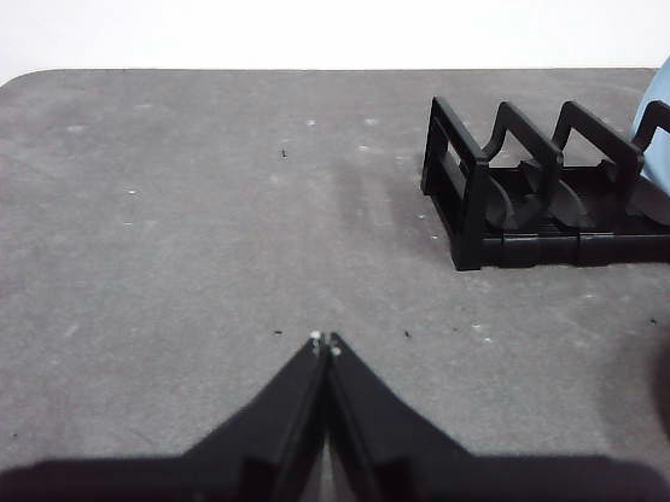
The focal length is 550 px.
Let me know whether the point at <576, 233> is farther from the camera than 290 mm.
yes
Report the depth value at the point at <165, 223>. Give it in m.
0.402 m or so.
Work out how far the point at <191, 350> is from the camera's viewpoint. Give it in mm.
I'd say 296 mm.
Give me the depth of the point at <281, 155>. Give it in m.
0.509 m from the camera.
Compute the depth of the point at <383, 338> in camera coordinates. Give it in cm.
30.9 cm.
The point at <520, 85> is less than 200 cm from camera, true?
yes
